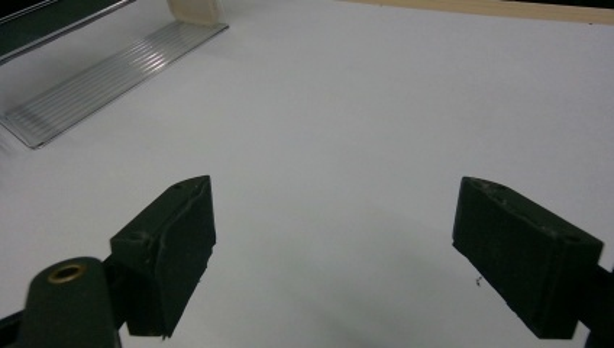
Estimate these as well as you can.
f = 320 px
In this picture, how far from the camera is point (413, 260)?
about 0.164m
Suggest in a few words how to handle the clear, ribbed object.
Grip it gently by its edges.
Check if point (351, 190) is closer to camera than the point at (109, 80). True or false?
true
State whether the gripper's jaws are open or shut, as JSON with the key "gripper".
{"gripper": "open"}
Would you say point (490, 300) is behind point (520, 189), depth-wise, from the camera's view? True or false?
false
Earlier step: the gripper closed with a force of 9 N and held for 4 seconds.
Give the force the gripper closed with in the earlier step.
9 N
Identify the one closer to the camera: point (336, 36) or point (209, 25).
point (336, 36)
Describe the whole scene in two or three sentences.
Two dark gripper jaws reach in from the lower left and lower right over a mostly bare, pale surface. A clear ribbed object lies toward the upper left, with a cream-coloured item at its far end. A light wood-coloured strip runs along the far edge of the surface.
